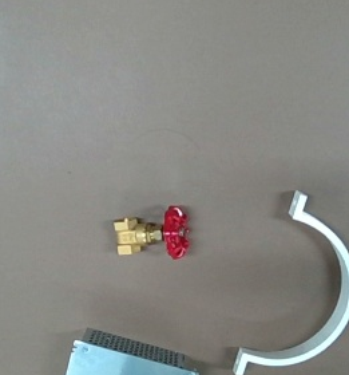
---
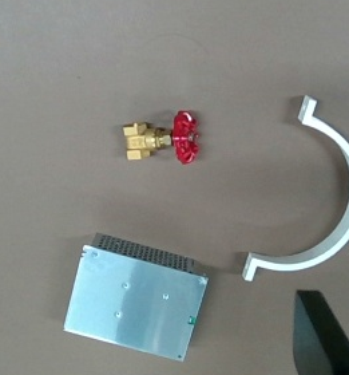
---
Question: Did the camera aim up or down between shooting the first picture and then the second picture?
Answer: down

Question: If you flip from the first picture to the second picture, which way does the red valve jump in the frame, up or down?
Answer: up

